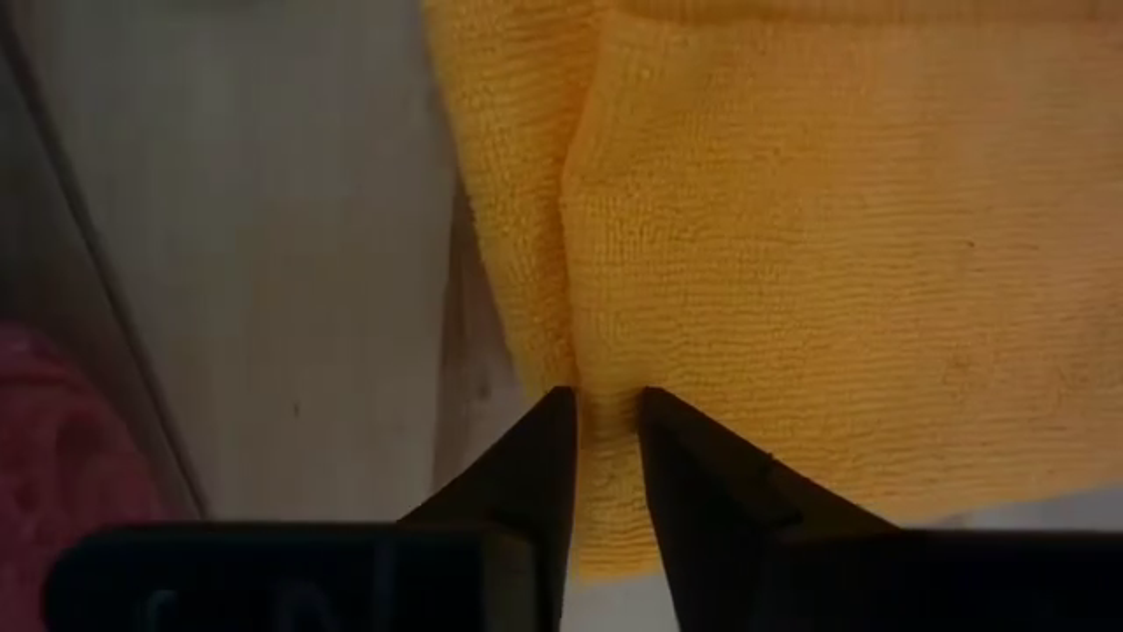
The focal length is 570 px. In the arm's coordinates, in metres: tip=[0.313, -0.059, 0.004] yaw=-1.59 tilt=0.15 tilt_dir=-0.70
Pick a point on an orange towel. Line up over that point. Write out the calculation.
Orange towel: pixel (606, 395)
Going straight down, the gripper lands at: (618, 420)
Gap right in the picture ≈ -0.002 m
Gap up in the picture ≈ 0.006 m
Picture right, in the arm's axes = (cos(yaw), sin(yaw)) = (cos(-1.59), sin(-1.59)) = (-0.019, -1.000)
Picture up, in the arm's axes = (-sin(yaw), cos(yaw)) = (1.000, -0.019)
Move = gap right · picture right + gap up · picture up = -0.002 · (-0.019, -1.000) + 0.006 · (1.000, -0.019) = (0.006, 0.002) m
New position = tip + move = (0.313, -0.059) + (0.006, 0.002) = (0.319, -0.057) m
Length of the move = √(0.006² + 0.002²) = 0.006 m
Lined up before the move (within 0.02 m)? 0.006 < 0.02, so yes
